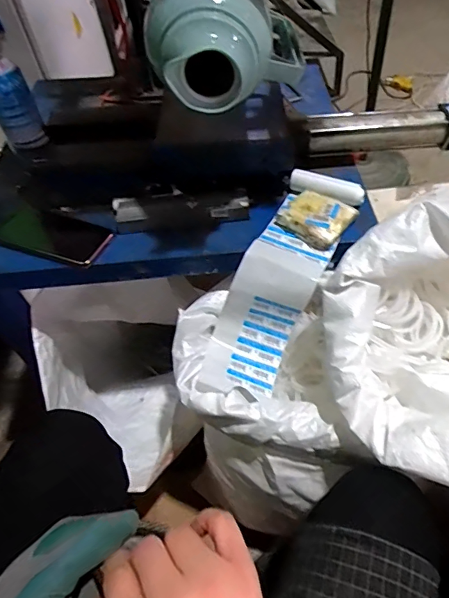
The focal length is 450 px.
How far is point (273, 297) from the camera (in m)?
0.621
